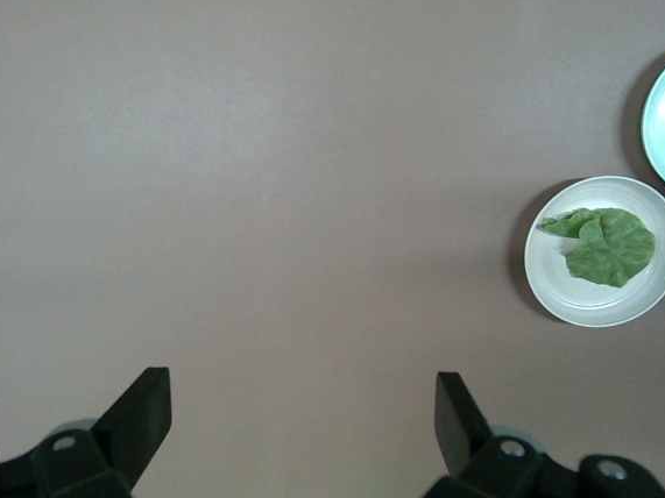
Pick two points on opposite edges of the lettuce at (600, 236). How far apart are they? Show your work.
Physical size ≈ 11.4 cm
Edges: (582, 209), (629, 280)
Size in the image = sqrt((629 - 582)^2 + (280 - 209)^2) = 85 px
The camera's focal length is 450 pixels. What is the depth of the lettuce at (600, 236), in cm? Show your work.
Distance from the camera = focal length * physical size / size in the image = 450 * 11.4 / 85 = 60.4 cm
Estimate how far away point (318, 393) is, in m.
0.645
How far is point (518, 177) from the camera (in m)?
0.586
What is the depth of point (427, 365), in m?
0.632
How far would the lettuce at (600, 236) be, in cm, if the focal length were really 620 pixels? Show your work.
Distance from the camera = focal length * physical size / size in the image = 620 * 11.4 / 85 = 83.2 cm
